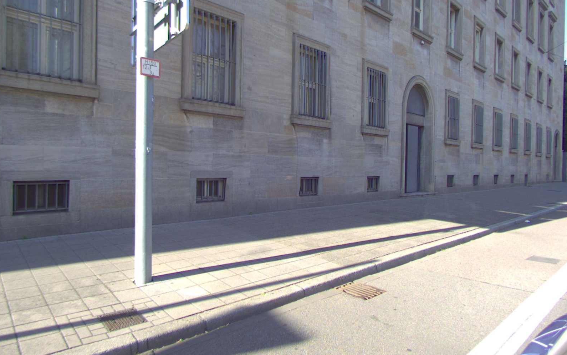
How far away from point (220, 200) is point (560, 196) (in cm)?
1705

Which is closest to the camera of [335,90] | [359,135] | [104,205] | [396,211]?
[104,205]

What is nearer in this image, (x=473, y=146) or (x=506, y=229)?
(x=506, y=229)

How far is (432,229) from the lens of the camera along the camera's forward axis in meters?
8.13

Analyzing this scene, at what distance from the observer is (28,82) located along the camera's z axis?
17.6 ft

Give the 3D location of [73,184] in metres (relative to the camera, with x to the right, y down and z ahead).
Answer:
(-3.69, 0.12, 5.98)

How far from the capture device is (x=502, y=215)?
35.8ft

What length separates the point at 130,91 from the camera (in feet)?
21.6

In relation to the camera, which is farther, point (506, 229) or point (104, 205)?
point (506, 229)

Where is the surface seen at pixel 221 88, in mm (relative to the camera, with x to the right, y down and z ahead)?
(-1502, -2059, 8350)

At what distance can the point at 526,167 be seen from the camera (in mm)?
25933

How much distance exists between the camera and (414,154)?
1525 centimetres

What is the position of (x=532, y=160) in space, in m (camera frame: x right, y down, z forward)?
(17.92, -1.22, 26.86)

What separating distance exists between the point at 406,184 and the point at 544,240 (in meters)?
6.60

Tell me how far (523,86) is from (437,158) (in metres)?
13.7

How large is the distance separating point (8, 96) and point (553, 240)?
413 inches

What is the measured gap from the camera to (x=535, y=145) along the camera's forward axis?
27450 mm

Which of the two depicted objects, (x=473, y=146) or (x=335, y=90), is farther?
(x=473, y=146)

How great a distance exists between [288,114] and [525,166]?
23.3 metres

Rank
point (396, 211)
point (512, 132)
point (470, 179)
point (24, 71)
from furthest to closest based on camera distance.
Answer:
point (512, 132) > point (470, 179) > point (396, 211) > point (24, 71)

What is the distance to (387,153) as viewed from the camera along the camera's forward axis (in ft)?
43.3

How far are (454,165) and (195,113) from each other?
13905 millimetres

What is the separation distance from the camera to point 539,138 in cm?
2823
